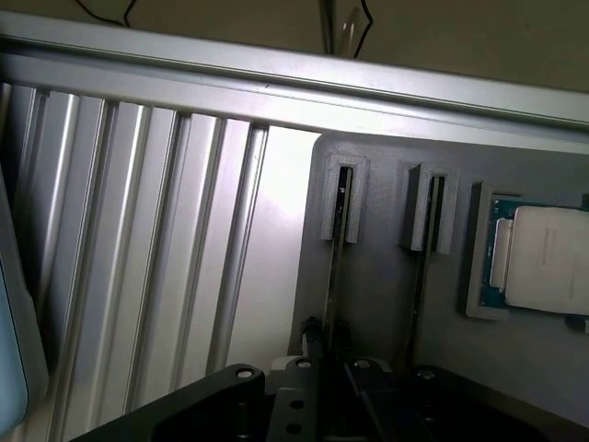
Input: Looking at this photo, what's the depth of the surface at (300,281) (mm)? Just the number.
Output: 166
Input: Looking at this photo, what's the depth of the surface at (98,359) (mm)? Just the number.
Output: 188
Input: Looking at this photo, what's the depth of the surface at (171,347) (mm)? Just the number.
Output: 185
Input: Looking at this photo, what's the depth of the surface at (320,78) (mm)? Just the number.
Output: 174
